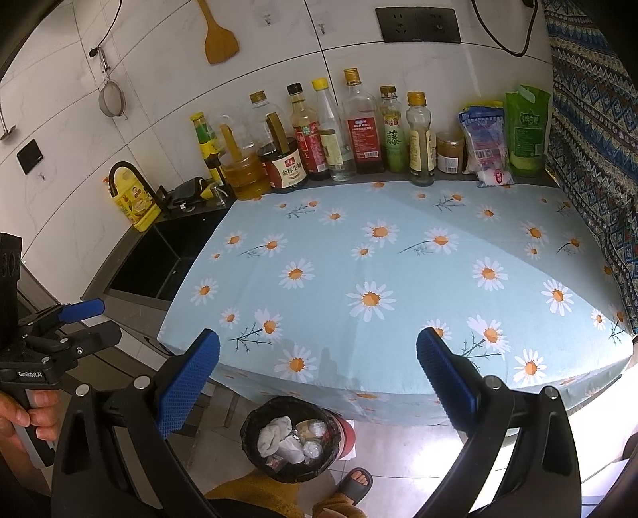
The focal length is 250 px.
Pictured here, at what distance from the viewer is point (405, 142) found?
0.468 m

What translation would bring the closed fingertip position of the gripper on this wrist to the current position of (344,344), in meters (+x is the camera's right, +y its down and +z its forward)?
(0.034, 0.063, 0.167)

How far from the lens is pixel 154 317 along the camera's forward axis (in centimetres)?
42.4

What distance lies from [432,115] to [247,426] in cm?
88.9

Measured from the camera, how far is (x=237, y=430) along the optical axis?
98.0 cm

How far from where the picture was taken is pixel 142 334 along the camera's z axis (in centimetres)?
41.3

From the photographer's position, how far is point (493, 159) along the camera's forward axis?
15.18 inches

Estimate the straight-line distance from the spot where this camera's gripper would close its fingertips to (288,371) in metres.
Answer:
0.192

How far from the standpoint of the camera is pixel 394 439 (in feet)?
2.697

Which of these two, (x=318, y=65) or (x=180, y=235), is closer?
(x=318, y=65)

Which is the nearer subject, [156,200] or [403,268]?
[403,268]

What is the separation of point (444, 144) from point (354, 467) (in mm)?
1192

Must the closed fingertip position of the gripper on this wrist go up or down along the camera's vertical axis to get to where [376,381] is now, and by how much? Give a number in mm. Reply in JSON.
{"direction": "down", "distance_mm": 98}

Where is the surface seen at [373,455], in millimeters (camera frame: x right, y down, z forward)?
(248, 819, 795)

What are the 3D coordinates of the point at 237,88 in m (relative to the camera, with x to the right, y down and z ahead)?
(-0.197, -0.444, 0.476)

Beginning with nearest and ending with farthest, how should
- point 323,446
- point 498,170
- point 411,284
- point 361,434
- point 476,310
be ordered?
point 476,310
point 411,284
point 498,170
point 323,446
point 361,434

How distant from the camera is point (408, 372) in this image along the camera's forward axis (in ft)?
0.815

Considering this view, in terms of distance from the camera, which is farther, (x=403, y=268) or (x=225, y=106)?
(x=225, y=106)

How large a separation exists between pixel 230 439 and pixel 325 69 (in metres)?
1.485

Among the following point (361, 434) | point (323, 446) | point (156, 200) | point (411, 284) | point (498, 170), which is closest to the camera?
point (411, 284)

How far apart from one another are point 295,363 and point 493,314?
26.9cm

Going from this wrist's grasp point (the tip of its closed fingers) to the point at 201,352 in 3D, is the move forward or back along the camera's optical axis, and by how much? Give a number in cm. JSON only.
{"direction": "back", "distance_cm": 3.7}

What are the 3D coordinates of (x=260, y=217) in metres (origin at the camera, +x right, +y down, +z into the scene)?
(-0.125, -0.107, 0.541)

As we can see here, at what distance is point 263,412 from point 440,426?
78.4 centimetres

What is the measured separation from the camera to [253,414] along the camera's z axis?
0.547m

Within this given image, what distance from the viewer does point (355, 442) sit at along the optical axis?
85.5cm

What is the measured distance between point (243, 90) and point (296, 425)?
0.911m
